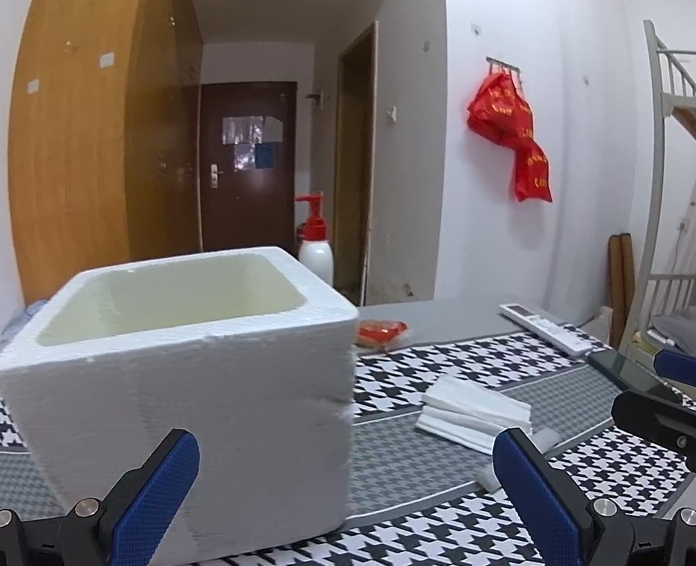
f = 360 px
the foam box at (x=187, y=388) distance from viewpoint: 13.1 centimeters
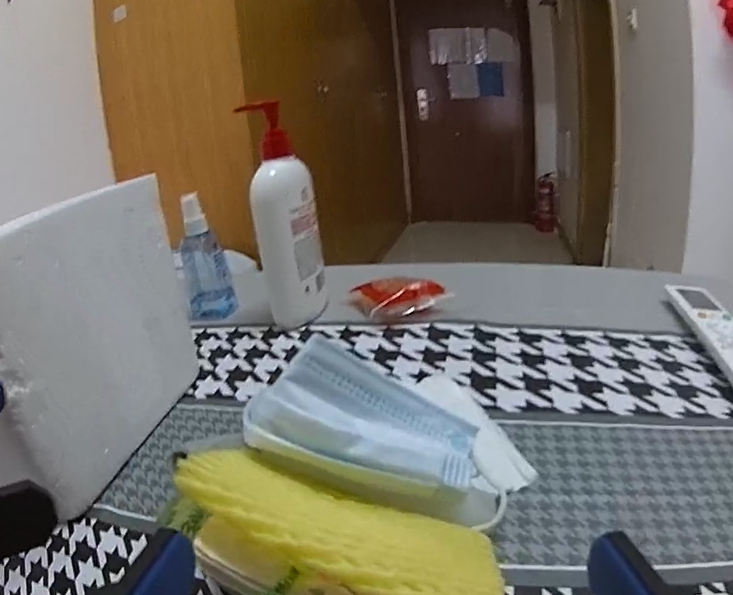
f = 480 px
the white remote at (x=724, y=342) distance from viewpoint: 28.1 centimeters
